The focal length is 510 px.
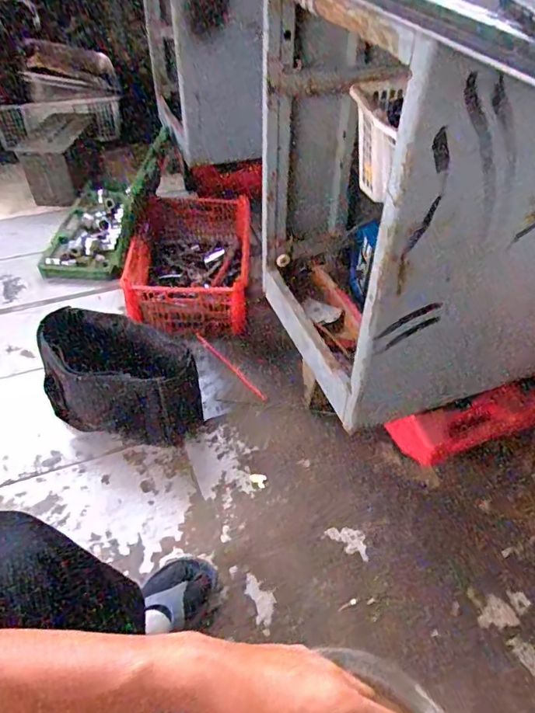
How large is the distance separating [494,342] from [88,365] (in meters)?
0.728

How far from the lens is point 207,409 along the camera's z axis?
1077 mm

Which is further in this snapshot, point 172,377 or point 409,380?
point 172,377

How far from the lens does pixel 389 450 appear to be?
988mm

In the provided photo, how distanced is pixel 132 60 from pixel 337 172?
108.3 cm

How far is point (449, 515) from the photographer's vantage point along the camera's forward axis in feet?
2.965

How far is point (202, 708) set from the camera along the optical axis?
0.298 m

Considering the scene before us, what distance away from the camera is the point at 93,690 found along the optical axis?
290 mm

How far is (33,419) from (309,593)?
63.1 cm

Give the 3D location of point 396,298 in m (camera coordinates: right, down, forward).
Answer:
(0.160, -0.072, 0.634)

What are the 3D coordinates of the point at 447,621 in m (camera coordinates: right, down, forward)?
(0.279, 0.412, 0.793)

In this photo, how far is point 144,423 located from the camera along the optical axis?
100.8 cm

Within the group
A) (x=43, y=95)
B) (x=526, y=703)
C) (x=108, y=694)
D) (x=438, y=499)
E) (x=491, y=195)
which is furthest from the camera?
(x=43, y=95)

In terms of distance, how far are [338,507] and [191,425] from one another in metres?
0.331

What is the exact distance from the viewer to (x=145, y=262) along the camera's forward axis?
4.206ft

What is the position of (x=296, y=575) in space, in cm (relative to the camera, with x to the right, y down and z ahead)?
(4.8, 36.3, 84.5)

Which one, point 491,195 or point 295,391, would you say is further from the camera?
point 295,391

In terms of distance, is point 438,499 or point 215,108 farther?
point 215,108

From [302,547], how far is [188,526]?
0.660 feet

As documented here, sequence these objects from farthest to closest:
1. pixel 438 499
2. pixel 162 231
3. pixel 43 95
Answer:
pixel 43 95 → pixel 162 231 → pixel 438 499

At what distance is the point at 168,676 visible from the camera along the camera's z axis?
30.1 cm

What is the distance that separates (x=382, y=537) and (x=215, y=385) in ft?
1.515

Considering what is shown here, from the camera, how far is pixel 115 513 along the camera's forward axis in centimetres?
90.4
